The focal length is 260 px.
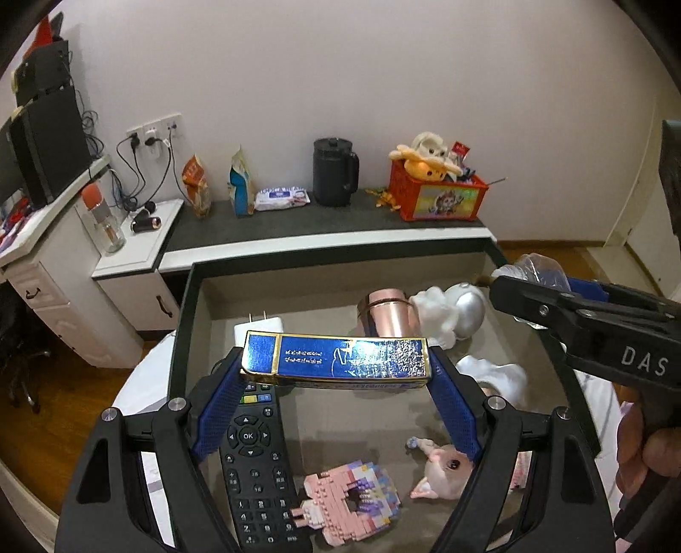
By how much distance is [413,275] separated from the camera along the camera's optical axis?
241mm

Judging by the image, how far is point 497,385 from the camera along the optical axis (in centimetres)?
12.6

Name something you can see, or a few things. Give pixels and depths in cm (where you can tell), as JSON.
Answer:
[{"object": "black remote", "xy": [255, 468], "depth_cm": 12.1}, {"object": "rose-gold cup", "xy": [390, 314], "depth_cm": 17.9}, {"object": "pink brick model", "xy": [353, 497], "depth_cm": 11.3}, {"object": "white charger", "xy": [261, 324]}, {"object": "bottle", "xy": [538, 266]}, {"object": "pink doll", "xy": [443, 472], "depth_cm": 11.3}]

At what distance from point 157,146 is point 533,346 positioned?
111.2 cm

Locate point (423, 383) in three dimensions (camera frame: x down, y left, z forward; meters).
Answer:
(0.044, -0.038, 0.100)

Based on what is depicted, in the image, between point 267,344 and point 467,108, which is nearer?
point 267,344

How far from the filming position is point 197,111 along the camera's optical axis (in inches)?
26.54

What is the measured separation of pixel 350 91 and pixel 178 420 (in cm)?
96.1

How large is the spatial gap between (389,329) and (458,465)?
0.103 m

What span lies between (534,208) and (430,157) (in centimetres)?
106.5

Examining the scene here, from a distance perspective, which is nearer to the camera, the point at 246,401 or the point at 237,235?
the point at 246,401

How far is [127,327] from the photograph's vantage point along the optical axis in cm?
82.3

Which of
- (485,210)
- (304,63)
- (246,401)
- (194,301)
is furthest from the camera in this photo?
(485,210)

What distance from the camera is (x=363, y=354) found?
4.06 inches

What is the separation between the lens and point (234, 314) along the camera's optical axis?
221mm

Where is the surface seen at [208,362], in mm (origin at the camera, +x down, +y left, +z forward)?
(67, 101, 187)

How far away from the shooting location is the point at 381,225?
0.851 meters

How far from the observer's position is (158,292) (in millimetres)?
738
